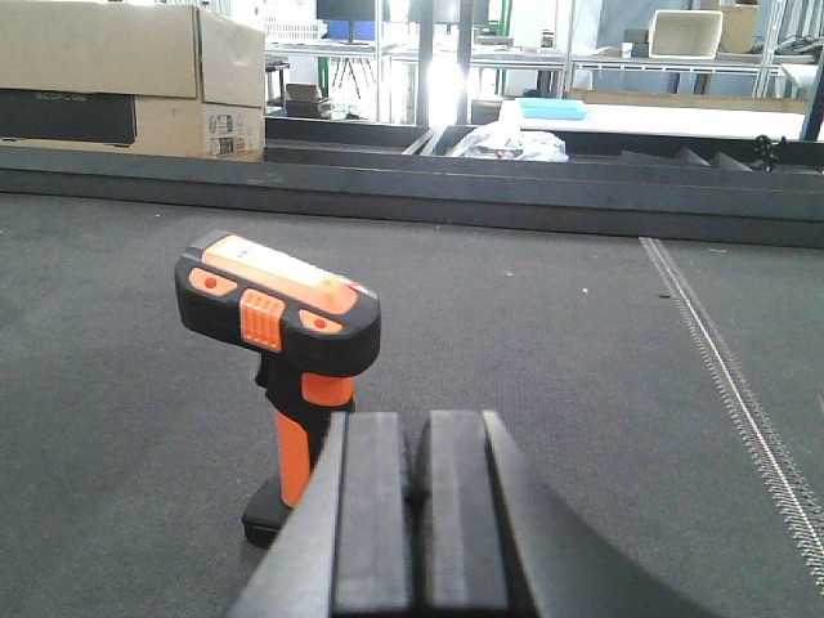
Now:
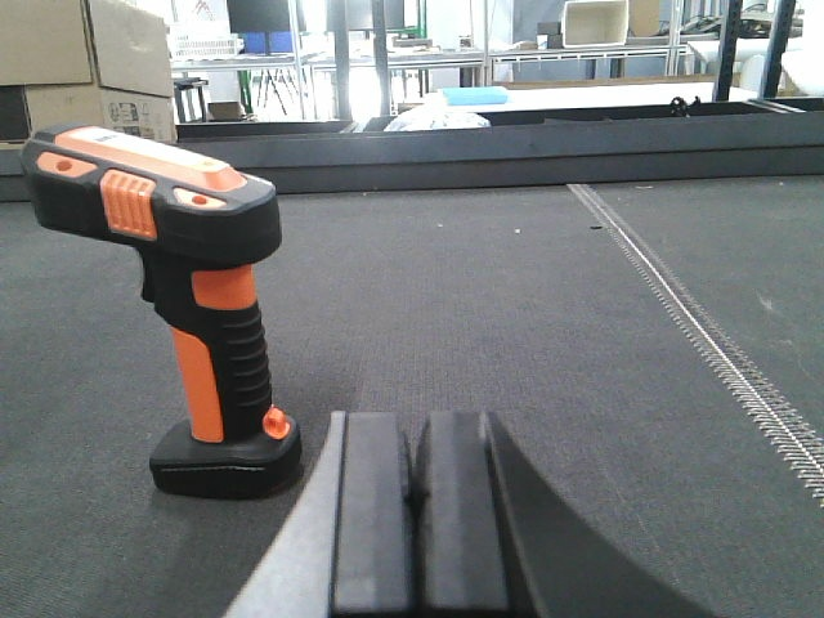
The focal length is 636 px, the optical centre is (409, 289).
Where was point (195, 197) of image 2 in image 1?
[316, 320]
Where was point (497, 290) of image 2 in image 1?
[561, 359]
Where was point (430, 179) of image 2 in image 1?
[503, 218]
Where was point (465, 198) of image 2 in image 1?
[535, 243]
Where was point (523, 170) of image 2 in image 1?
[596, 219]
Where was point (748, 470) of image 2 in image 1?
[784, 600]
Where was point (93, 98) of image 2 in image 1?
[195, 112]
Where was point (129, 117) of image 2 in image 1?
[224, 129]
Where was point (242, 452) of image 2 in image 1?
hidden
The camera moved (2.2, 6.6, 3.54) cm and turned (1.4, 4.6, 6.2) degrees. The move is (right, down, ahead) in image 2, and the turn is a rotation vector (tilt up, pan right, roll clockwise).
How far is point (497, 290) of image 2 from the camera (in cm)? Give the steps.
In image 1: (561, 359)
Lens distortion: small
Without the rotation = (561, 359) rotated by (-1.4, -4.6, -6.2) degrees = (516, 360)
Parallax in y = 360 - 290 = 70 px
Pixels from centre = 360 - 289 = 71 px
Depth = (focal length * move down - pixels from centre * move ahead) / parallax = (636 * 6.6 - 71 * 3.54) / 70 = (4197.6 - 251.34) / 70 = 3946.26 / 70 = 56.4 cm
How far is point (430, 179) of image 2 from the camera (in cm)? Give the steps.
In image 1: (503, 218)
Lens distortion: small
Without the rotation = (503, 218) rotated by (-1.4, -4.6, -6.2) degrees = (444, 227)
Parallax in y = 227 - 179 = 48 px
Pixels from centre = 227 - 289 = -62 px
Depth = (focal length * move down - pixels from centre * move ahead) / parallax = (636 * 6.6 - (-62) * 3.54) / 48 = (4197.6 - (-219.48)) / 48 = 4417.08 / 48 = 92.0 cm
